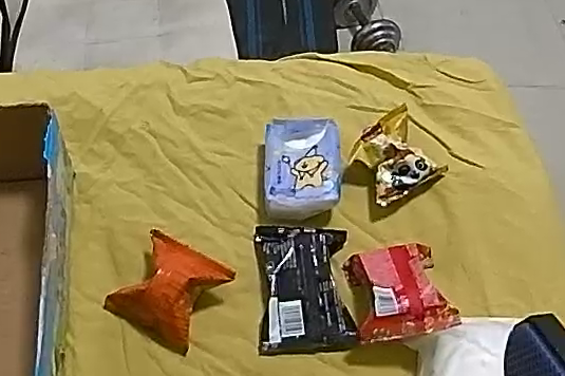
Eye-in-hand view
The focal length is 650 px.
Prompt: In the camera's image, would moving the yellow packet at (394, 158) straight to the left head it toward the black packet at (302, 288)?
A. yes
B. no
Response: A

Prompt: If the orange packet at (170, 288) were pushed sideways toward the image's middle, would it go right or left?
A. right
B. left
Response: A

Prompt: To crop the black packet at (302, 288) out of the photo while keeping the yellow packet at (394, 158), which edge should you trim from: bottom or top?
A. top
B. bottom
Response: B

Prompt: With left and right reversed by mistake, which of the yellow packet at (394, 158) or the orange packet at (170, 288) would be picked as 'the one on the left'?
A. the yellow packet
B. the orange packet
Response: A

